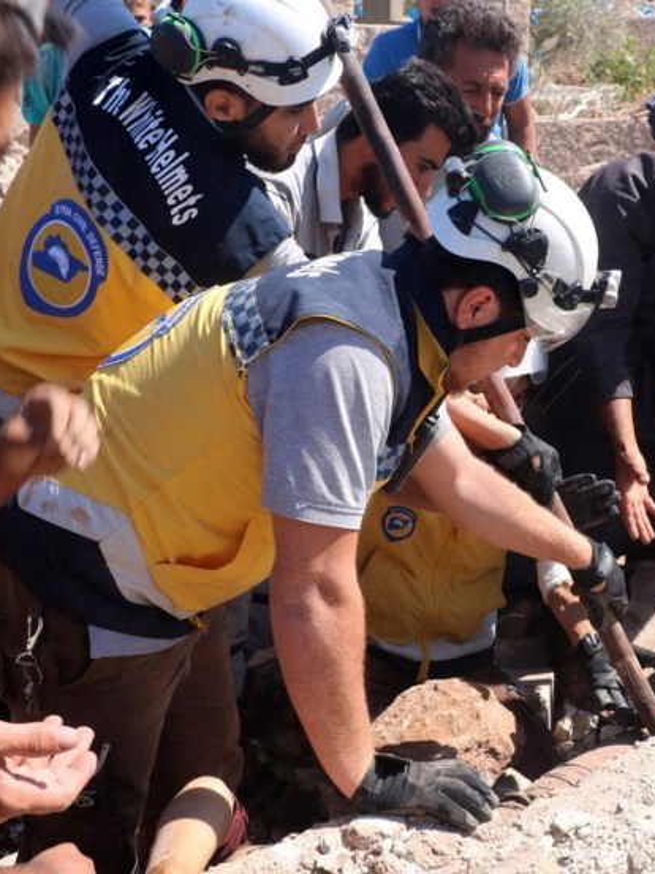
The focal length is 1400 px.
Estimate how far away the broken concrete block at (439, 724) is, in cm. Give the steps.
Opposite edges: (377, 716), (518, 753)
Physical size ≈ 36.7 cm
Size in the image = √((518 − 377)² + (753 − 716)²) = 146 px
Distance from the camera = focal length × physical size / size in the image = 1400 × 36.7 / 146 = 351.9 cm
